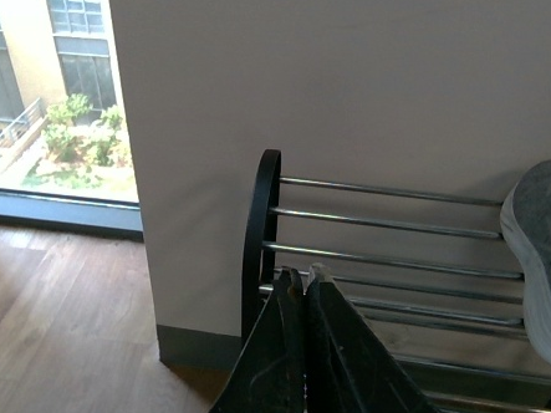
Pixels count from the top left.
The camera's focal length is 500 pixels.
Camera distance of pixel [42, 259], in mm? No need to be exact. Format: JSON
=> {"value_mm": 1142}
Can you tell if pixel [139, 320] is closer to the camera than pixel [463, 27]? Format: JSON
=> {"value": false}
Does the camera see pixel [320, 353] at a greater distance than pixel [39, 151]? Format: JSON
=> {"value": false}
